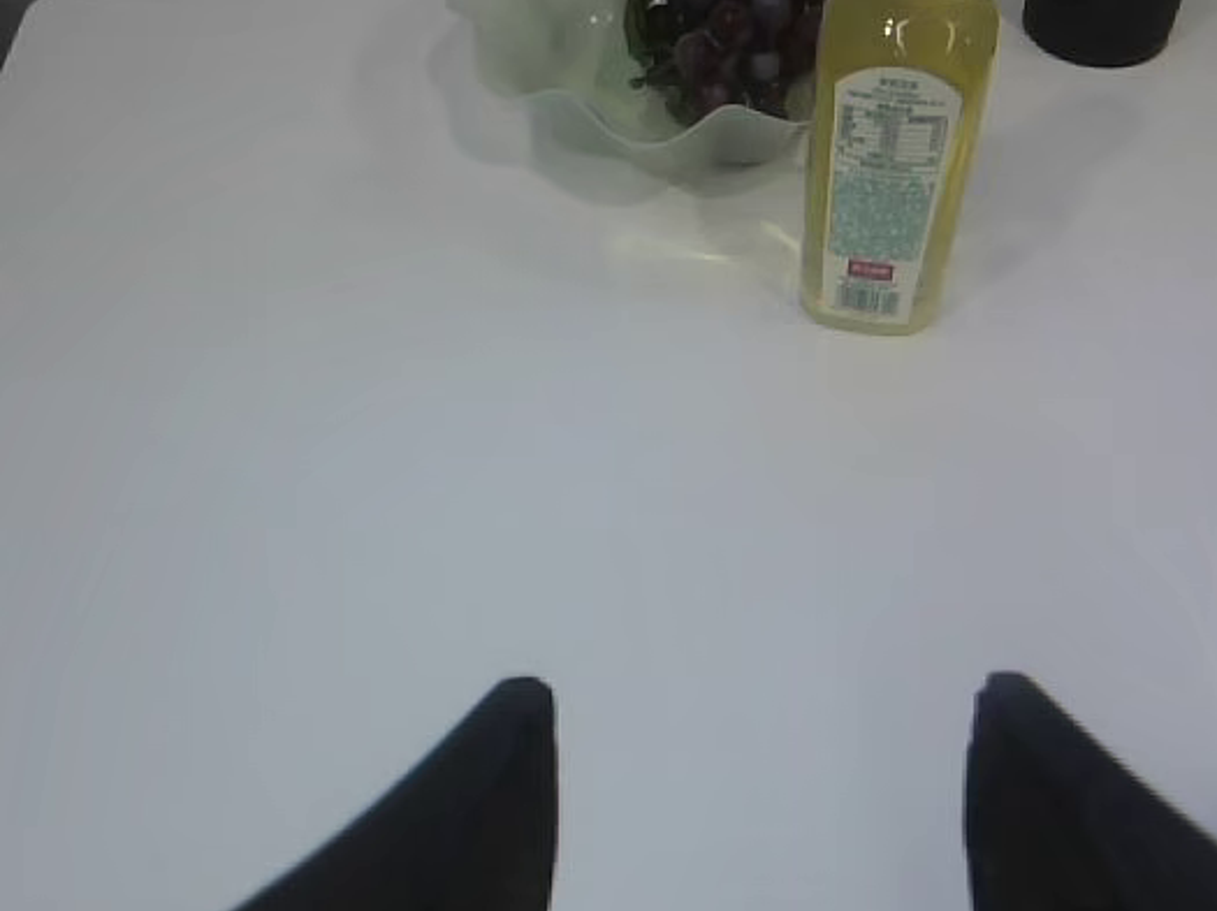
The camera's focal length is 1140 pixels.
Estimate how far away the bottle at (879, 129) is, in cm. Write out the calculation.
Physical size ≈ 5.6 cm
Opposite edges: (814, 124), (976, 138)
Apparent size = √((976 - 814)² + (138 - 124)²) = 163 px
Distance = focal length × physical size / apparent size = 1140 × 5.6 / 163 = 39.2 cm
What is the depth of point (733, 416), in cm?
44.6
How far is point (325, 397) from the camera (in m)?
0.449
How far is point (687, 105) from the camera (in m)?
0.533
